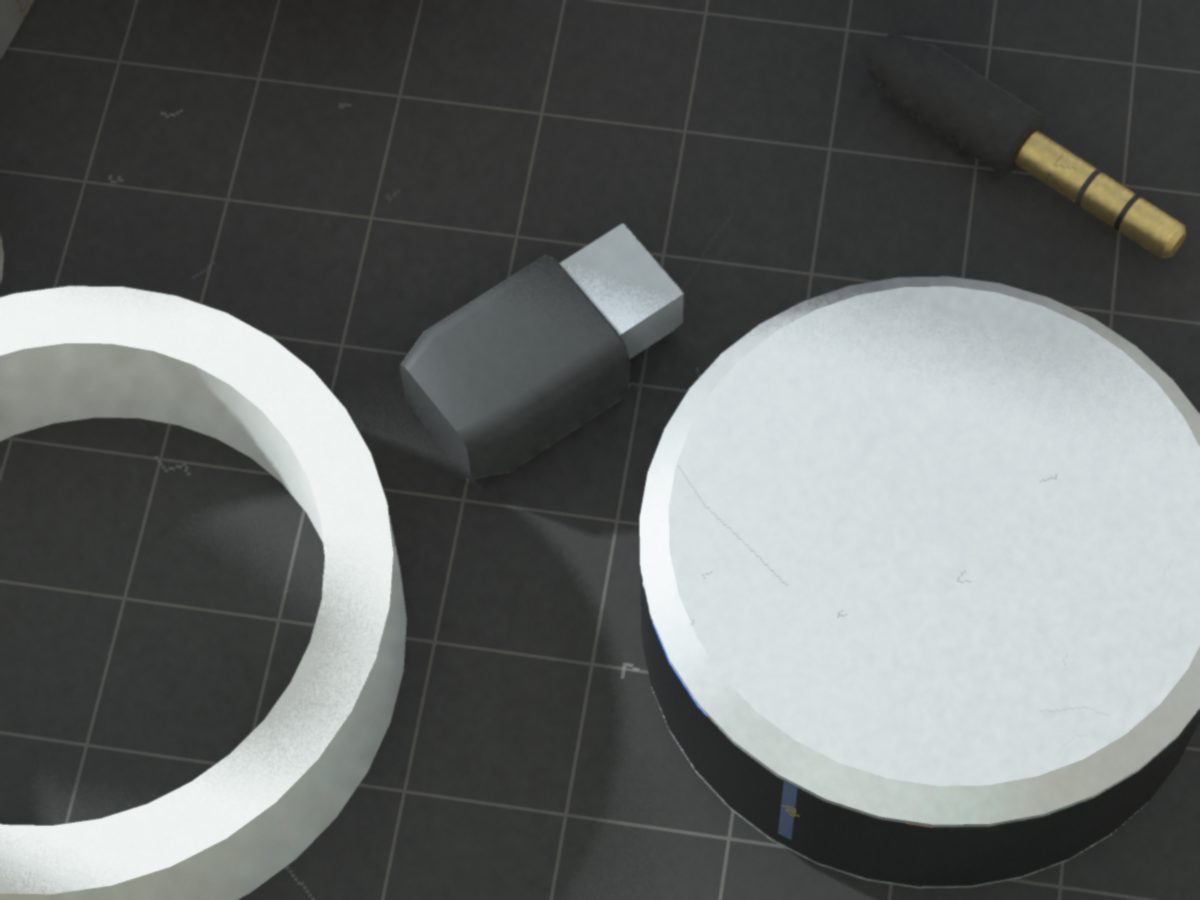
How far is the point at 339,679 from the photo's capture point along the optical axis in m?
0.394

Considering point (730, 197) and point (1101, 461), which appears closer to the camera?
point (1101, 461)

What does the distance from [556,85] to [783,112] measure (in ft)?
0.125

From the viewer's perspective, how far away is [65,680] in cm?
42.0

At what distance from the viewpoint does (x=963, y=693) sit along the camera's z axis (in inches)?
14.92

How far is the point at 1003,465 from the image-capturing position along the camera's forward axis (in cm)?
39.5

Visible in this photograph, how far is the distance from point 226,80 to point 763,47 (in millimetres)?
90

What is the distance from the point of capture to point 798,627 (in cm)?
38.4

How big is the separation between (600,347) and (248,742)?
0.082 meters

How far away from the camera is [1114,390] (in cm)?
40.0

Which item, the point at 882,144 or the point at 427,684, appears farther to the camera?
the point at 882,144

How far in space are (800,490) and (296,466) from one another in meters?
0.077

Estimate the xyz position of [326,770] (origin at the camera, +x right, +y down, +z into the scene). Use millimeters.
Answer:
(-38, 45, 394)

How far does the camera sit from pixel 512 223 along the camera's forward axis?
455 millimetres

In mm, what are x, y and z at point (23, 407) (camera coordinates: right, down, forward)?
(-89, -7, 433)

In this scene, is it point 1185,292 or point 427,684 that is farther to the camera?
point 1185,292

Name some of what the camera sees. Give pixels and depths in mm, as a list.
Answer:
- can [928, 580]: 387 mm

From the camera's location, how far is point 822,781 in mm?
376
